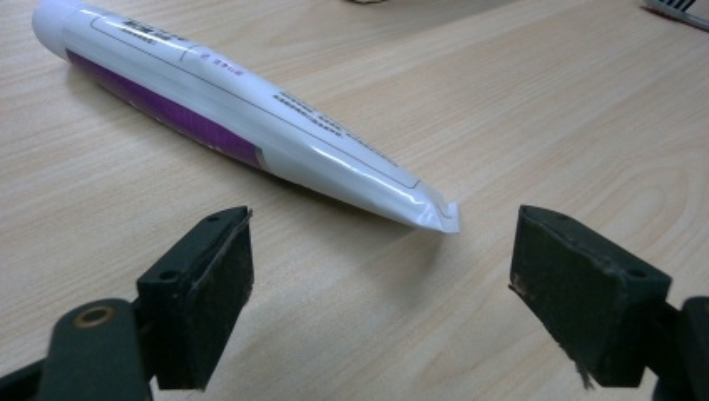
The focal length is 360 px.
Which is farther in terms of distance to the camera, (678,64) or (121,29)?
(678,64)

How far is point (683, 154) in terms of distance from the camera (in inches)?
7.56

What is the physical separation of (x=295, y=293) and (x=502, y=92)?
0.520 feet

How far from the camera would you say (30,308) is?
0.114 m

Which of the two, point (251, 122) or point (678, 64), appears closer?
point (251, 122)

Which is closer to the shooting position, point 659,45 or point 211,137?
point 211,137

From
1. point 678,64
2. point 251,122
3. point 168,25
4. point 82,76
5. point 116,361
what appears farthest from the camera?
point 678,64

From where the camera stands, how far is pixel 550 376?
0.398ft

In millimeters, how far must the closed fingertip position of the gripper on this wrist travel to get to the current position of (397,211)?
9

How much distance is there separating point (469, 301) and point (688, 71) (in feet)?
0.795

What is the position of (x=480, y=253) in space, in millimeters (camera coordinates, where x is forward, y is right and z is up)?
(144, 50, -21)

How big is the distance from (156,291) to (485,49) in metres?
0.228

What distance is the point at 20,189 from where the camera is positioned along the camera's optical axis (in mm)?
136

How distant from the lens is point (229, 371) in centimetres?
11.1

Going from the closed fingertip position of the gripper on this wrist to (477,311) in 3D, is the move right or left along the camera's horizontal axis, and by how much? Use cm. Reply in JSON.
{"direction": "right", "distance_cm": 3.5}

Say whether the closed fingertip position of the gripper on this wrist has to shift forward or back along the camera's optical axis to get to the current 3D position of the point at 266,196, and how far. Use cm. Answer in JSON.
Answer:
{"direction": "forward", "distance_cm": 3.4}

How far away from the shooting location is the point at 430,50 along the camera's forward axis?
21.7 centimetres

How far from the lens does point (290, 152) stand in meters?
0.132

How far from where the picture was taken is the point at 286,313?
0.404 ft

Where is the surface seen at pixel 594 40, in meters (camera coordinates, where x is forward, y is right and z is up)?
(0.247, 0.164, 0.110)

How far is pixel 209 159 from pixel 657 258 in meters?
0.195

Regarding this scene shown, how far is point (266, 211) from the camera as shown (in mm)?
144

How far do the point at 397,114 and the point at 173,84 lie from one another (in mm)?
102

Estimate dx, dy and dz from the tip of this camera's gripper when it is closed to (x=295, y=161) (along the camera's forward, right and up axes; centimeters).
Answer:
(1.9, -3.1, 2.2)

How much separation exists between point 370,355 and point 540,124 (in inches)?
5.90

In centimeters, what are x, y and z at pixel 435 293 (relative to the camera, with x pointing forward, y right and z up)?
(13.3, 3.0, -3.4)

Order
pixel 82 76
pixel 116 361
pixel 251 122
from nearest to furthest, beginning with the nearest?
pixel 116 361 → pixel 251 122 → pixel 82 76
